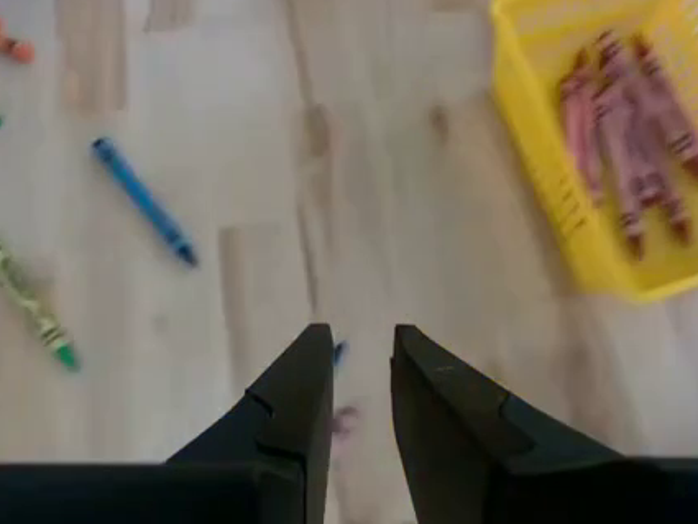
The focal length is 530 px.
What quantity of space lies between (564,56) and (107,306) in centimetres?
27.8

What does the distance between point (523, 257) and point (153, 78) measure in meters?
0.23

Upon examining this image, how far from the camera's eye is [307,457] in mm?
60

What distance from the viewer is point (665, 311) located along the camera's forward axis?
10.63 inches

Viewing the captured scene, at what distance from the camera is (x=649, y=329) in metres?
0.27

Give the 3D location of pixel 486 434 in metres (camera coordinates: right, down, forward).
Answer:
(0.017, 0.021, 0.065)

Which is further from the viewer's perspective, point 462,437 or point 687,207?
point 687,207

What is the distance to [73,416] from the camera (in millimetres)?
255

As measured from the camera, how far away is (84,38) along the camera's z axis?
310 mm

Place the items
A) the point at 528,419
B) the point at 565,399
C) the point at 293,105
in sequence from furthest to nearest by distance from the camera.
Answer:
the point at 293,105 → the point at 565,399 → the point at 528,419

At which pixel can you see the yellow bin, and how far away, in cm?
(687,120), 28.5 cm

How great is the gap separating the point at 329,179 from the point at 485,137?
8.8 centimetres

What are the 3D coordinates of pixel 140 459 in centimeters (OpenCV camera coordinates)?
(-10.0, 9.5, 25.0)

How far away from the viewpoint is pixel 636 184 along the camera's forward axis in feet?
0.91

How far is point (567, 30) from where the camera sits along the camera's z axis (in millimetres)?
281

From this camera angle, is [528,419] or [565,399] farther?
[565,399]

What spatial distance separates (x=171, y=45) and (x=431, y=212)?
181mm

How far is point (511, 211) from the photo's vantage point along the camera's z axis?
0.928 ft
